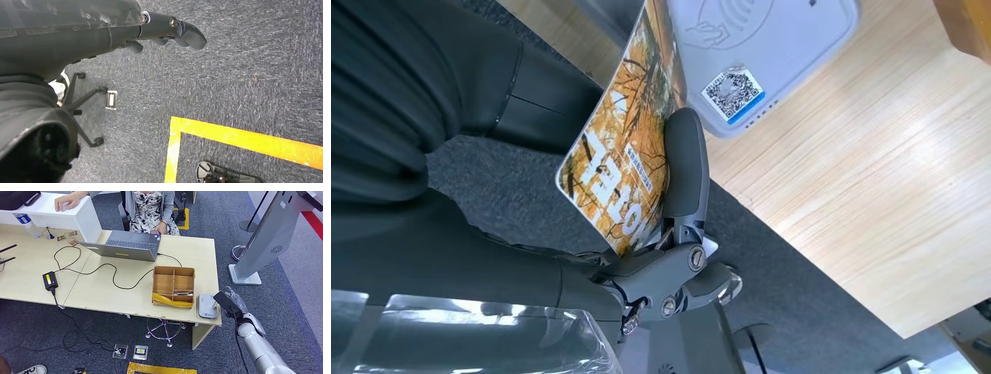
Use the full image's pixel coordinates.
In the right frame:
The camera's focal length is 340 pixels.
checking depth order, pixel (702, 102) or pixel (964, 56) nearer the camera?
pixel (702, 102)
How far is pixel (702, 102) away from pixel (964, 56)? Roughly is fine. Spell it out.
sixteen centimetres
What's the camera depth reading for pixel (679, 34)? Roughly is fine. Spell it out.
fourteen centimetres
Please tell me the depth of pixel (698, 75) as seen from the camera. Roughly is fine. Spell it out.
fifteen centimetres
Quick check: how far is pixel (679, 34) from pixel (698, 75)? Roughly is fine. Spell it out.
two centimetres
